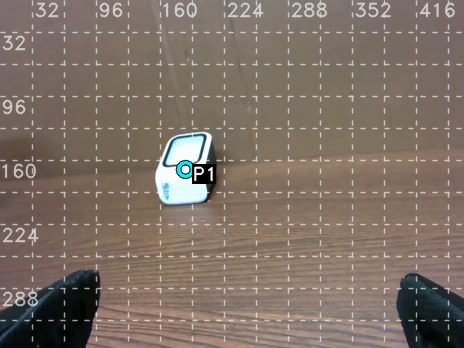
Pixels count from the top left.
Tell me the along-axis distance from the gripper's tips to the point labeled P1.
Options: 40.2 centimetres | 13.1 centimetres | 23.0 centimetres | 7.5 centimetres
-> 40.2 centimetres
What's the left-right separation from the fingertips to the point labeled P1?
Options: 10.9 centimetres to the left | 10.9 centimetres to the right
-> 10.9 centimetres to the left
